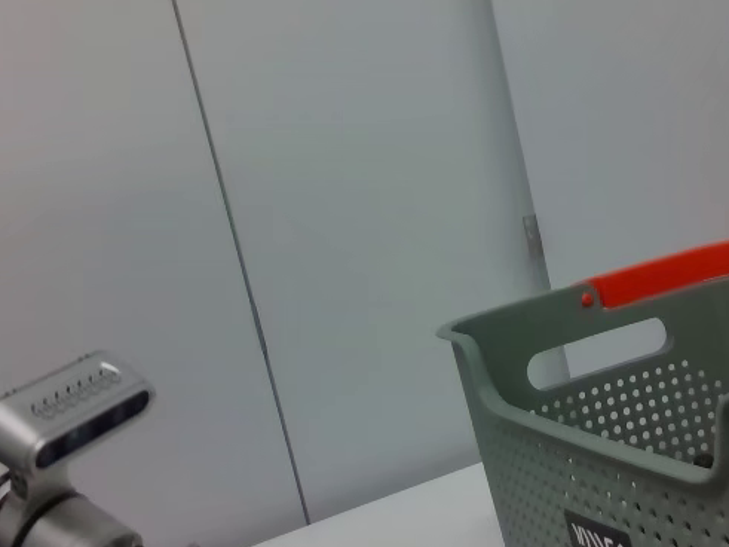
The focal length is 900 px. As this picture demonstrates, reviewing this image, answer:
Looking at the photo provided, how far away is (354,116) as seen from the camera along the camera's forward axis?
0.88m

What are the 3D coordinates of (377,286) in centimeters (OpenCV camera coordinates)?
(1.3, 1.3, 89.2)

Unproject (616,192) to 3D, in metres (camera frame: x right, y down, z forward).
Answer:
(0.222, -0.071, 0.791)

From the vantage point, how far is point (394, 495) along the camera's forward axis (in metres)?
0.86

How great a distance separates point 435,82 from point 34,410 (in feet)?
1.84

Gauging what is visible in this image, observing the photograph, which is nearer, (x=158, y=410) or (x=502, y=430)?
(x=502, y=430)

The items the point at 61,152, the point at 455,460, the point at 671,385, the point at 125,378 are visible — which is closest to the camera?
the point at 125,378

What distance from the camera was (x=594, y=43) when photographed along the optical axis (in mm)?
773

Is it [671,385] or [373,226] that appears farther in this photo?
[373,226]

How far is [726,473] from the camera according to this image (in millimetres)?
326

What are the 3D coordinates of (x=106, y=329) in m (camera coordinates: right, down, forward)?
(-0.233, 0.050, 0.818)

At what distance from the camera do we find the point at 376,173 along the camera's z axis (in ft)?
2.91

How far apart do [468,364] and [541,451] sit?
72 mm

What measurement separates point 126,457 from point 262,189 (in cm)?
27.6

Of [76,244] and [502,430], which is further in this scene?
[76,244]

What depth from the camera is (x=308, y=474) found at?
87.8 centimetres

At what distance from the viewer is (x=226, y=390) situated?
0.85 metres

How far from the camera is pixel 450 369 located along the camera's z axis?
916 millimetres

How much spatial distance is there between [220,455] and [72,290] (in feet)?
0.67

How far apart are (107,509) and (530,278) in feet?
1.54

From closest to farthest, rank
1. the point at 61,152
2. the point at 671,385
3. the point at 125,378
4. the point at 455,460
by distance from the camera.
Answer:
the point at 125,378 → the point at 671,385 → the point at 61,152 → the point at 455,460

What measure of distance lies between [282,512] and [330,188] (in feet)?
1.04

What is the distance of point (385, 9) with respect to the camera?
0.88 metres
